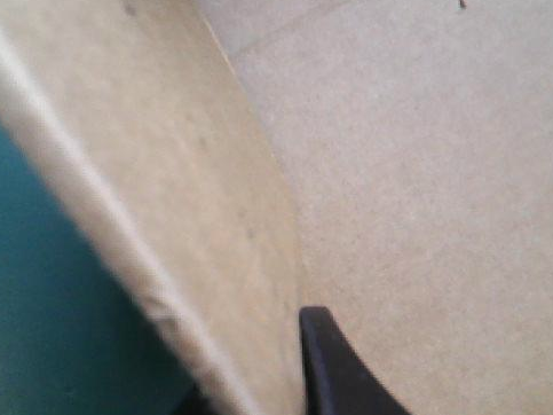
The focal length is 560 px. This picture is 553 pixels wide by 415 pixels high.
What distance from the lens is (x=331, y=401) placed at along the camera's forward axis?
81mm

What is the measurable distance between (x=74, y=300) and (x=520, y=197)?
154 mm

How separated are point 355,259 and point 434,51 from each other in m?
0.077

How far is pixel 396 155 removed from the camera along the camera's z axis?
19.4cm

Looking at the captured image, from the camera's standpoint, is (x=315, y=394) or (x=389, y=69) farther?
(x=389, y=69)

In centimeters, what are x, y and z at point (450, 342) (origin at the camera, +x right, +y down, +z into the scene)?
(6.2, 4.8, 20.2)

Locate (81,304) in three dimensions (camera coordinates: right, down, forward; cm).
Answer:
(-6.1, 3.0, 18.0)

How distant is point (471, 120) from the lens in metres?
0.197

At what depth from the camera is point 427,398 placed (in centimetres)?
19.9

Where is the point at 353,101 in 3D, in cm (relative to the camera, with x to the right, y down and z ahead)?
(2.6, -3.6, 19.1)

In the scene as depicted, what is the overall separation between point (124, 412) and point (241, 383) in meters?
0.128

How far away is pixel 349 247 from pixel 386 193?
0.022 m

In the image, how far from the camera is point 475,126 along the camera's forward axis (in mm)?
197

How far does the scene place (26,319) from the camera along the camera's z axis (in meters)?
0.176

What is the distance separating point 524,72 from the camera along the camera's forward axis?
19.7cm

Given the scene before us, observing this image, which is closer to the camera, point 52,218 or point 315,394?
point 315,394

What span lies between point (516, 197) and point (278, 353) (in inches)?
5.59

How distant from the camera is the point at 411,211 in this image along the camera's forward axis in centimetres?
19.6

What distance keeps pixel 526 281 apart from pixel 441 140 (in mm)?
60

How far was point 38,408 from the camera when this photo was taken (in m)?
0.176

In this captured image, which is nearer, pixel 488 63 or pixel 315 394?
pixel 315 394
